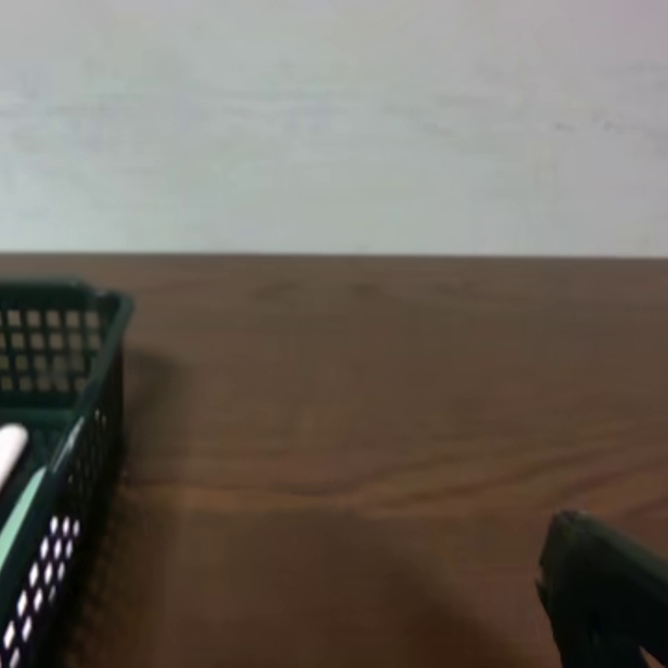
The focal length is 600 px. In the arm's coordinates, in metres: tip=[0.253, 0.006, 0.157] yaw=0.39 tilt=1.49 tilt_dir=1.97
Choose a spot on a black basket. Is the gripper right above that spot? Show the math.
Black basket: pixel (38, 401)
Spot straight below the gripper: below the image
Gap right in the image: about -0.151 m
Gap up in the image: about 0.251 m
Image right, in the arm's axes = (cos(yaw), sin(yaw)) = (cos(0.39), sin(0.39)) = (0.925, 0.380)
Image up, in the arm's axes = (-sin(yaw), cos(yaw)) = (-0.380, 0.925)
Move = gap right * image right + gap up * image up = -0.151 * (0.925, 0.380) + 0.251 * (-0.380, 0.925) = (-0.235, 0.175) m
Goal = tip + move = (0.253, 0.006) + (-0.235, 0.175) = (0.018, 0.181) m
Distance to move = sqrt((-0.235)^2 + 0.175^2) = 0.293 m
Lined up (within 0.02 m)? 0.293 >= 0.02, so no
